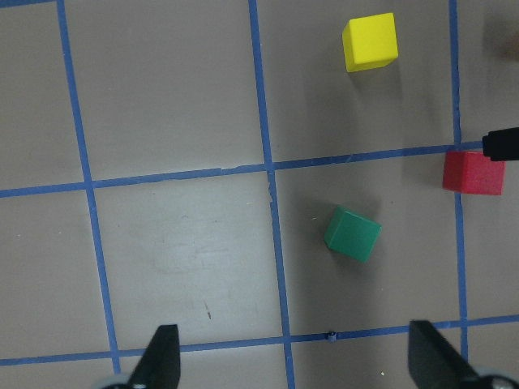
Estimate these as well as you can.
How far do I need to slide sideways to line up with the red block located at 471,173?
9.1in to the right
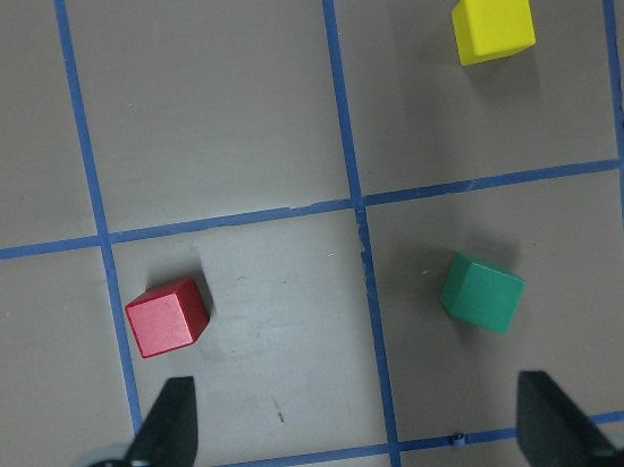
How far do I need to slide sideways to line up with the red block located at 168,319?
5.3in to the left
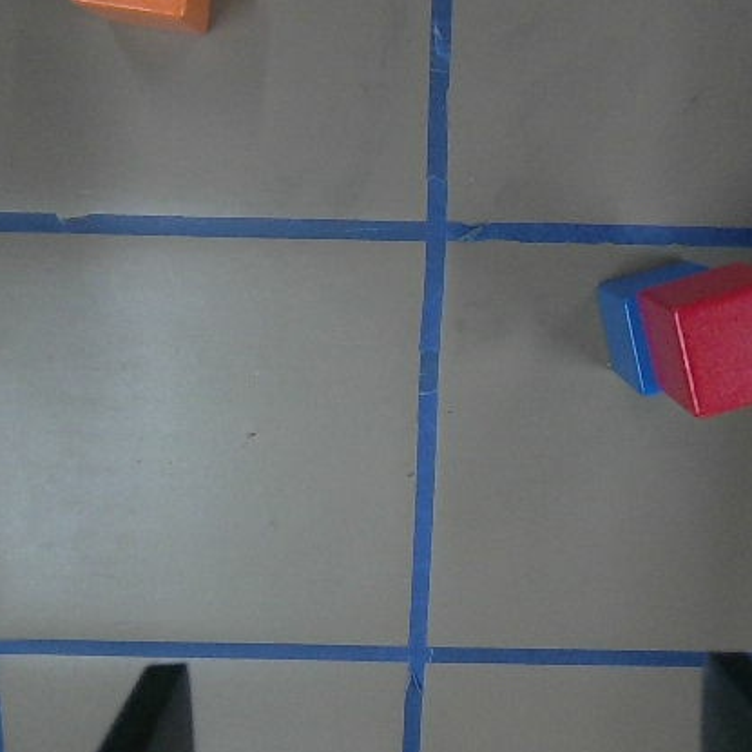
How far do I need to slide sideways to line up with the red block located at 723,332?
5.0in to the right
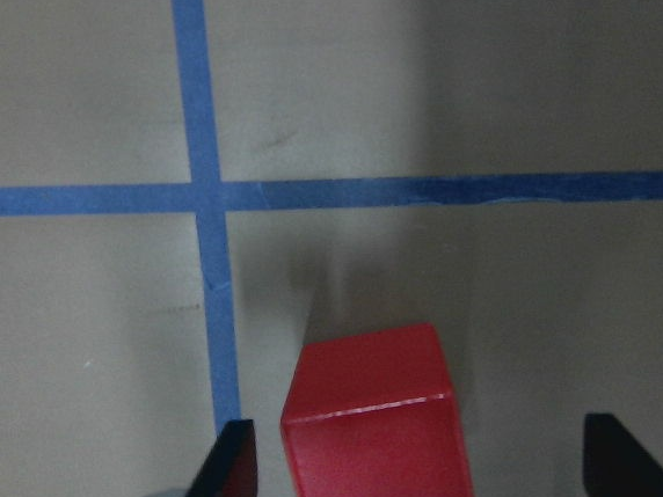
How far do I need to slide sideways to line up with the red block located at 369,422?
0.5in to the left
